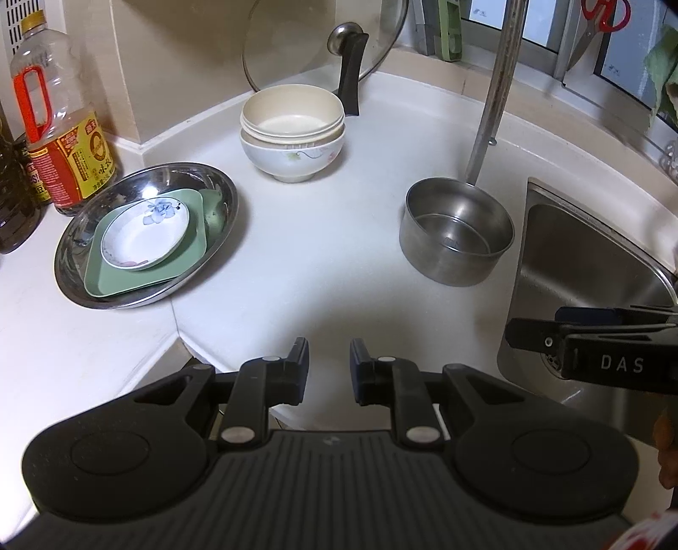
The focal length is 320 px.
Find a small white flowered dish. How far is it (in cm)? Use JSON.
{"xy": [144, 237], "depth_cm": 30.0}
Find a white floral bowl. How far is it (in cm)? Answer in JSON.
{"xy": [293, 159], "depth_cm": 31.8}
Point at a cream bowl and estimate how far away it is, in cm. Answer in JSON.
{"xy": [293, 108], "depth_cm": 37.7}
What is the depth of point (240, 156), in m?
0.418
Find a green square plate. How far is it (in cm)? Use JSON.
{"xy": [123, 279], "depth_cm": 26.4}
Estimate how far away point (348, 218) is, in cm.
34.0
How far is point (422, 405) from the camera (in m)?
0.072
